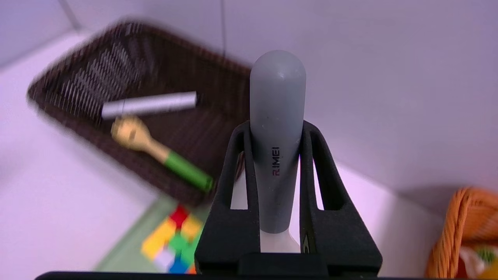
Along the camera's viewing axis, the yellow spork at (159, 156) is 36.6 centimetres out.
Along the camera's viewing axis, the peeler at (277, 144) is 11.6 centimetres out.
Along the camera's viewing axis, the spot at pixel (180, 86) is 43.7 centimetres out.
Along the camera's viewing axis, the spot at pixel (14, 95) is 44.2 centimetres out.
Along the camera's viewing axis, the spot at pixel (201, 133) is 40.2 centimetres out.
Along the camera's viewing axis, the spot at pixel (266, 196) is 13.6 centimetres out.
